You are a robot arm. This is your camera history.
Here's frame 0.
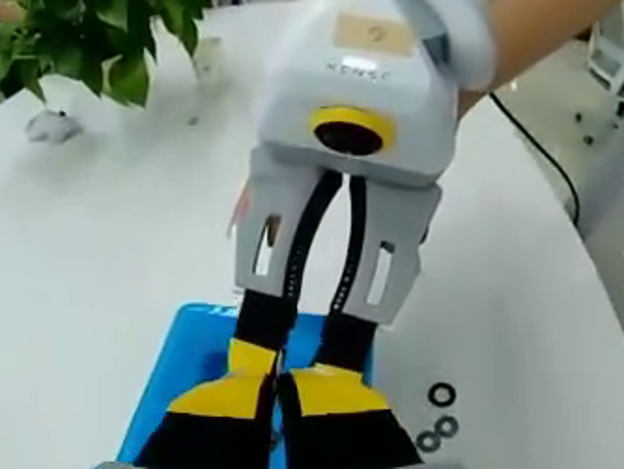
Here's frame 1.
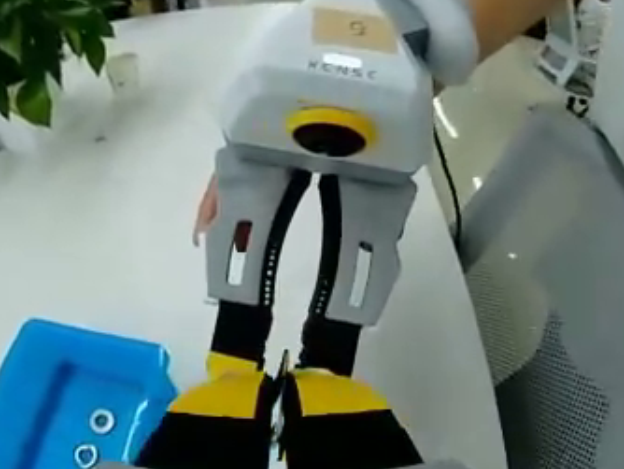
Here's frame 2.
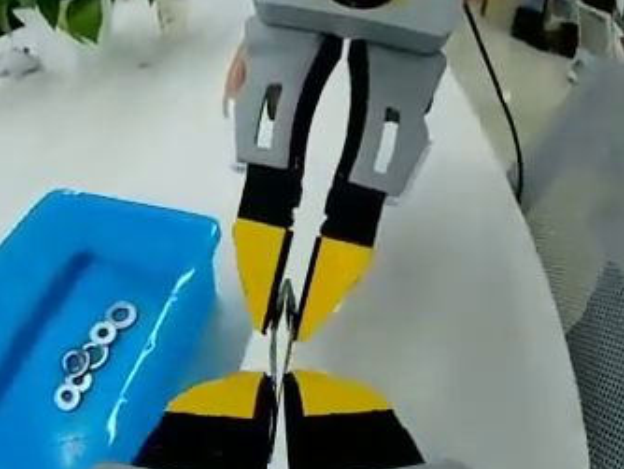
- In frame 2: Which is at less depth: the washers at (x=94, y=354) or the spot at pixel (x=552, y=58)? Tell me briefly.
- The washers at (x=94, y=354) is closer to the camera.
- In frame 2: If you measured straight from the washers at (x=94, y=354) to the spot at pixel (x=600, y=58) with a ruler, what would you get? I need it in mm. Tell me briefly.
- Estimated: 455 millimeters.
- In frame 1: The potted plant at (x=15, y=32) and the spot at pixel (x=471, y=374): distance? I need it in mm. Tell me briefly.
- I get 607 millimeters.
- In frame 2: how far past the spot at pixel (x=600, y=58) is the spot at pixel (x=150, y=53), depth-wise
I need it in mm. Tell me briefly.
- by 318 millimeters
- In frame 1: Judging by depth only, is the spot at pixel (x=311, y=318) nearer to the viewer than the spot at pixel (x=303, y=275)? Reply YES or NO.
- YES
